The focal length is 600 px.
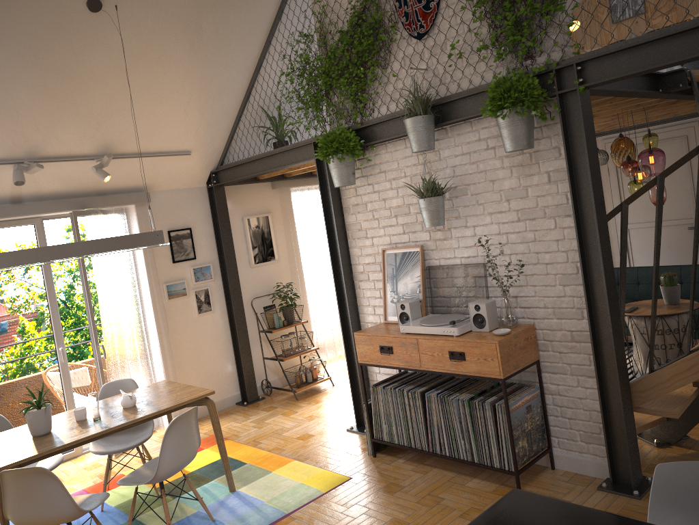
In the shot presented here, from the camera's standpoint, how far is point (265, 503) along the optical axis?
4.05 m

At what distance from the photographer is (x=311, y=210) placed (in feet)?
24.4

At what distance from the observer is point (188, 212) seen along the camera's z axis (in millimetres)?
6345

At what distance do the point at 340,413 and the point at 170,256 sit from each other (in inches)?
91.3

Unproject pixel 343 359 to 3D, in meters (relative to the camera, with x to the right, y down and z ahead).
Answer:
(-0.08, 1.52, 7.49)

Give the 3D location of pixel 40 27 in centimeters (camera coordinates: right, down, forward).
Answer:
(-216, -146, 423)

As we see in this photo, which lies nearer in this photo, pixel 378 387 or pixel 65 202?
pixel 378 387

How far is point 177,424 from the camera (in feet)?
11.9

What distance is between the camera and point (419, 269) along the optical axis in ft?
14.8

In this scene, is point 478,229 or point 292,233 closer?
point 478,229

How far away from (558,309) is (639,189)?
0.87m

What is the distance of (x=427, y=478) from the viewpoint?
13.4 feet

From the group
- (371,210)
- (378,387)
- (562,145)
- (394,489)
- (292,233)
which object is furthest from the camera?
(292,233)

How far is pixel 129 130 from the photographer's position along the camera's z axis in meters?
5.36

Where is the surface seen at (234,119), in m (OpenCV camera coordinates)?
(-1.14, -1.16, 6.01)

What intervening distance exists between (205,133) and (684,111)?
512 centimetres

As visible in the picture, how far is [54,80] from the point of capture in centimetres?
459

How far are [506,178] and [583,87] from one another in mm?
773

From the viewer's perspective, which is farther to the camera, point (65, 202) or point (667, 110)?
point (667, 110)

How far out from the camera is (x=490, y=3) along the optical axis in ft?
12.6

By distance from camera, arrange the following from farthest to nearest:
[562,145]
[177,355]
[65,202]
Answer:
1. [177,355]
2. [65,202]
3. [562,145]

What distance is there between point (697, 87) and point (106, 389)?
16.2ft

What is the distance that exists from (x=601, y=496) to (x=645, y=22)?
6.21 m
